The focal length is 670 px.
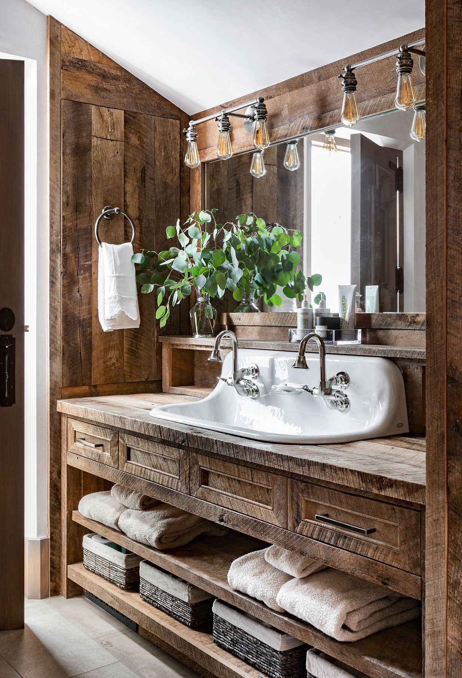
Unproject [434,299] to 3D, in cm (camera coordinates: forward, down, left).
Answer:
(113, -7, -34)

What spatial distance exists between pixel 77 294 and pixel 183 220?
1.83 feet

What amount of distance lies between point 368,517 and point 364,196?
1.04m

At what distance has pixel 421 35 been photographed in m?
1.79

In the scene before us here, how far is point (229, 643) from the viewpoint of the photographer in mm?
1746

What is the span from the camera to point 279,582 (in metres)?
1.59

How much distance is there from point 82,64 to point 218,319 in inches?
42.3

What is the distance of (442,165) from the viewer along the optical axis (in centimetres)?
111

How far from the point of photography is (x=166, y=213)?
2709 mm

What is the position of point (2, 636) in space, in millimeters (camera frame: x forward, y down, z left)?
(2201, 977, 750)

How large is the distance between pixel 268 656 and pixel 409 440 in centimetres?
63

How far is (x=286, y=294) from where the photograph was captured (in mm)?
2274

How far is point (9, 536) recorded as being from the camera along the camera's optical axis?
89.8 inches

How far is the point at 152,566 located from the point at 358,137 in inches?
57.1

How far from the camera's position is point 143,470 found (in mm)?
1968

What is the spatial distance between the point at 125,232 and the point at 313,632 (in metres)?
1.67

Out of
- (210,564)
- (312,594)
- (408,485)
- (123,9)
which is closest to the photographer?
(408,485)

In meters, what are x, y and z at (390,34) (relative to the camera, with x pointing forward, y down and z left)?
(1.86, -0.84, -0.44)

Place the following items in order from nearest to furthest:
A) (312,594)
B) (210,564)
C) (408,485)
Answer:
1. (408,485)
2. (312,594)
3. (210,564)

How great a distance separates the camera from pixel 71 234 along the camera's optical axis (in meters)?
2.49

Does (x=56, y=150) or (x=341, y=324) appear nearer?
(x=341, y=324)

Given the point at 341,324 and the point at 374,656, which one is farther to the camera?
the point at 341,324

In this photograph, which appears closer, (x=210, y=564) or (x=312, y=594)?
(x=312, y=594)
